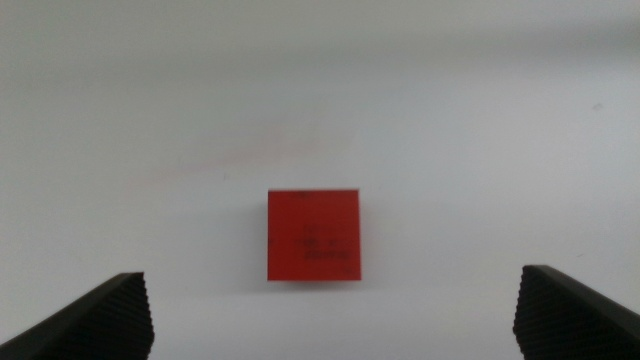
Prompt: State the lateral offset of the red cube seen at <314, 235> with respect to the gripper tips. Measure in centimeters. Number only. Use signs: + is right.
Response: -1.0

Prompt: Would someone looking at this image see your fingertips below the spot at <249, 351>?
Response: no

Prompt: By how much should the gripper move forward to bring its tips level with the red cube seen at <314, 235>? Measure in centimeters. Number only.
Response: 13.1

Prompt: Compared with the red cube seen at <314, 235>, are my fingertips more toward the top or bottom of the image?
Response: bottom

